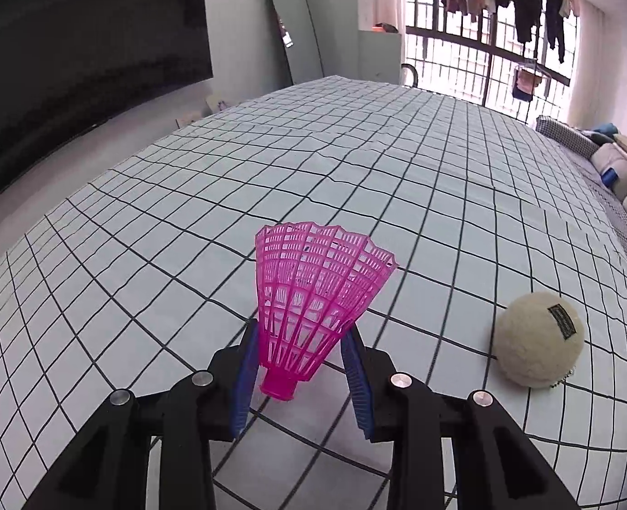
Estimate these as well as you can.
> How far from the point at column 298, row 479 is the pink shuttlecock at column 315, row 307? Report lengths in meters. Reply in plain English. It may not be in the frame, in which case answer 'missing'.
The real-world distance between the pink shuttlecock at column 315, row 307 and the point at column 298, row 479 is approximately 0.093 m.
> I'd like the distance from the camera to the point at column 333, row 30. Report lengths in meters. Reply in plain English.
In camera coordinates, the point at column 333, row 30 has a depth of 1.636 m.
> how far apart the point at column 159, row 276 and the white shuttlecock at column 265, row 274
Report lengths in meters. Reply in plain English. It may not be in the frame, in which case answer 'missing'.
missing
> Looking at this photo, what's the depth of the point at column 231, row 242? Report lengths in meters. Reply in plain English.
Along the camera's viewing axis, the point at column 231, row 242 is 0.229 m out.
